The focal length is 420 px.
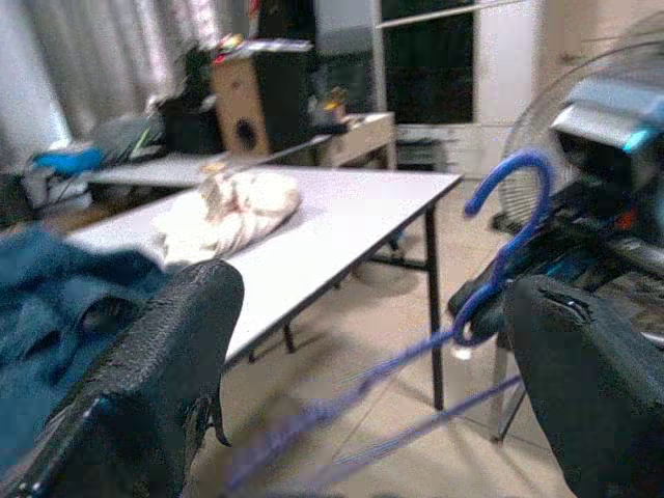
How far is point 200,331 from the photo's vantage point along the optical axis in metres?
0.075

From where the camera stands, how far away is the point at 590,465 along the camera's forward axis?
0.070m

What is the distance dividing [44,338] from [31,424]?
0.089 meters

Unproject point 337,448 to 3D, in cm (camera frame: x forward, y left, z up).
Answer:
(115.5, -0.3, -54.8)

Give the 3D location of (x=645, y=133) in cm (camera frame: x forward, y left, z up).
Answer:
(16.9, -12.4, 4.7)

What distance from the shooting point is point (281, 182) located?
0.848m

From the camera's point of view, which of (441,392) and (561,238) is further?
(441,392)

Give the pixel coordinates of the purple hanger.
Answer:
(501, 264)

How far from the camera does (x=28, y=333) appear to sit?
42.6 cm

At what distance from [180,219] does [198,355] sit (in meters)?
0.809

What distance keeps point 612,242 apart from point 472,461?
1.024 m

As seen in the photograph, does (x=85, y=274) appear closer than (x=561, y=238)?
No

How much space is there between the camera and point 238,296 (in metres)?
0.096

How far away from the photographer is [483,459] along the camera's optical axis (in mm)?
1048

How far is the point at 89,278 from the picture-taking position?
20.23 inches

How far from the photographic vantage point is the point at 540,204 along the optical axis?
18.8 cm

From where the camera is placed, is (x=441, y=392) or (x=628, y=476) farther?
(x=441, y=392)

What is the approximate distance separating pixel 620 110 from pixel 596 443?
0.158 meters
